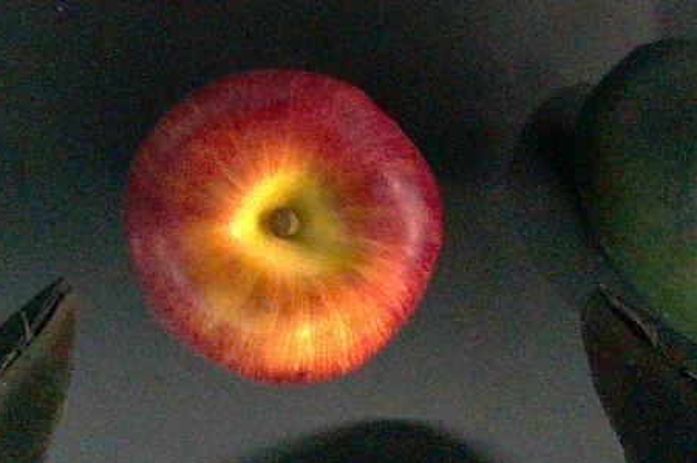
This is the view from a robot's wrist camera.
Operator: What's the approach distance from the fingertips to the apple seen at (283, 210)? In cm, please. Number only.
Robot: 4.0
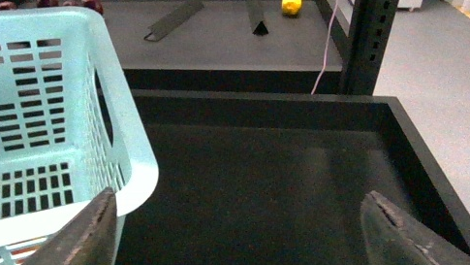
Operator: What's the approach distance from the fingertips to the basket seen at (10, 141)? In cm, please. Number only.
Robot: 31.2
